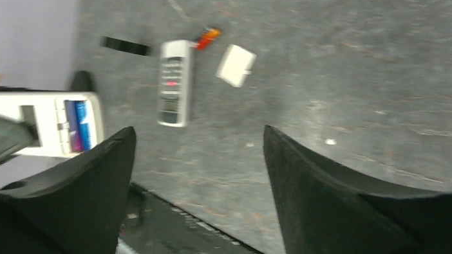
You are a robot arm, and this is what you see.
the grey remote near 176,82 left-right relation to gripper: Left.
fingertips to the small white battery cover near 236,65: 9.3 in.
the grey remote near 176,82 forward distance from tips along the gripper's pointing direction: 8.2 in.
